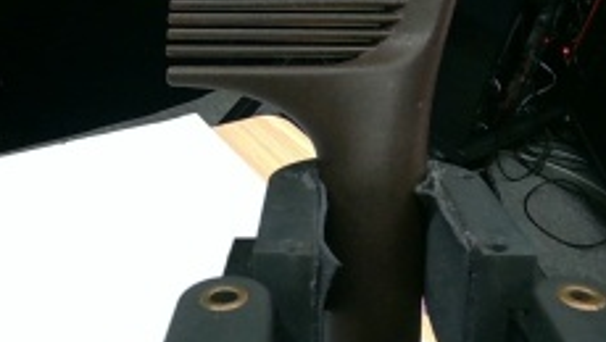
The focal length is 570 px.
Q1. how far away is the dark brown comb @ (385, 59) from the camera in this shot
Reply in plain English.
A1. I'd say 0.079 m.

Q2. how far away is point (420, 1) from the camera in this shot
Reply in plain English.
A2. I'd say 0.079 m.

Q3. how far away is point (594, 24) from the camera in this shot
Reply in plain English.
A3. I'd say 1.635 m.

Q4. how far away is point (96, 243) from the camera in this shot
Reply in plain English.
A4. I'd say 0.385 m.

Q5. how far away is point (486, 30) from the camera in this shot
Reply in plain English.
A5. I'd say 1.464 m.

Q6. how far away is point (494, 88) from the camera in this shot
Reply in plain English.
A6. I'd say 1.618 m.

